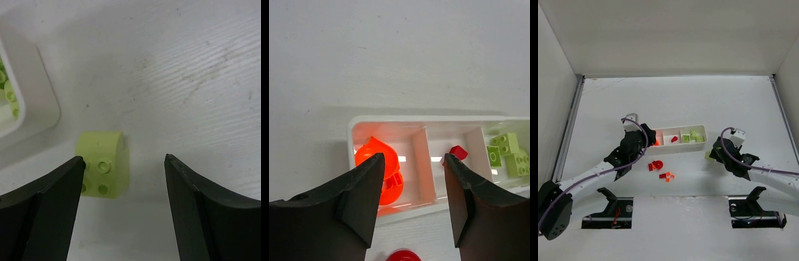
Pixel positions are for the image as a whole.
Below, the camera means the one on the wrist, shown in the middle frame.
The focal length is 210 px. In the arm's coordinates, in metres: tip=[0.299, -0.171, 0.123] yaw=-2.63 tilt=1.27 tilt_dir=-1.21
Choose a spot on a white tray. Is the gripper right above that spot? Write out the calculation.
White tray: pixel (430, 122)
Where the gripper would land: (377, 179)
Offset right in the image ≈ 0.039 m
Offset up in the image ≈ 0.056 m
Image right, in the arm's axes = (cos(yaw), sin(yaw)) = (cos(-2.63), sin(-2.63)) = (-0.872, -0.490)
Image up, in the arm's axes = (-sin(yaw), cos(yaw)) = (0.490, -0.872)
Move = offset right × image right + offset up × image up = 0.039 × (-0.872, -0.490) + 0.056 × (0.490, -0.872) = (-0.007, -0.068) m
New position = tip + move = (0.299, -0.171) + (-0.007, -0.068) = (0.292, -0.239) m
Length of the move = √((-0.007)² + (-0.068)²) = 0.068 m
Lined up (within 0.02 m)? 0.068 ≥ 0.02, so no
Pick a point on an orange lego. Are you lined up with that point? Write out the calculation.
Orange lego: pixel (391, 160)
Where the gripper would land: (377, 179)
Offset right in the image ≈ 0.008 m
Offset up in the image ≈ 0.018 m
Image right, in the arm's axes = (cos(yaw), sin(yaw)) = (cos(-2.63), sin(-2.63)) = (-0.872, -0.490)
Image up, in the arm's axes = (-sin(yaw), cos(yaw)) = (0.490, -0.872)
Move = offset right × image right + offset up × image up = 0.008 × (-0.872, -0.490) + 0.018 × (0.490, -0.872) = (0.002, -0.020) m
New position = tip + move = (0.299, -0.171) + (0.002, -0.020) = (0.301, -0.191) m
Length of the move = √(0.002² + (-0.020)²) = 0.02010 m
Lined up (within 0.02 m)? 0.02010 ≥ 0.02, so no
